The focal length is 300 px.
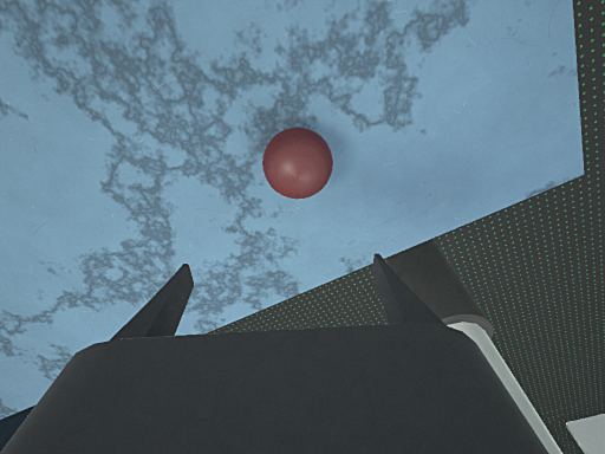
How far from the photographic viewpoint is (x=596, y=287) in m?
1.265

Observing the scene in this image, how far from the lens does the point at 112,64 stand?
0.229m

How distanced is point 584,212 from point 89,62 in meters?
1.442

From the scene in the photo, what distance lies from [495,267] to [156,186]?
1.311m

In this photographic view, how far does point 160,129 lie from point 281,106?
10.6 cm

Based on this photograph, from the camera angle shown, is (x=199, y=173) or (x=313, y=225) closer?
(x=199, y=173)

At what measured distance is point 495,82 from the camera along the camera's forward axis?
0.781 feet

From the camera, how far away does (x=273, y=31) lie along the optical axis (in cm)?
21.9

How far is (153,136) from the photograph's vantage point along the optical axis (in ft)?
0.847

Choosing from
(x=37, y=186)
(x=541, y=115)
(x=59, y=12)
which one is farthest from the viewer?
(x=37, y=186)

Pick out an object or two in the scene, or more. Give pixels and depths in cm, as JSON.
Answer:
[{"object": "ball", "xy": [298, 162], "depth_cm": 21.5}]

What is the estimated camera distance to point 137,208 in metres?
0.295

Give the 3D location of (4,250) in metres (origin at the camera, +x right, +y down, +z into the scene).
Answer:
(-0.319, 0.025, 0.320)

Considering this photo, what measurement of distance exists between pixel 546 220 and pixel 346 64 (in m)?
1.211

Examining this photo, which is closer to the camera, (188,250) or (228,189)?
(228,189)

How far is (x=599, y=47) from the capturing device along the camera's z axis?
2.631 feet

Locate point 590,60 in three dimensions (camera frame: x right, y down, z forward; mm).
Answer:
(786, -453, 818)

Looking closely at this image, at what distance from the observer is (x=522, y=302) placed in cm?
130.5
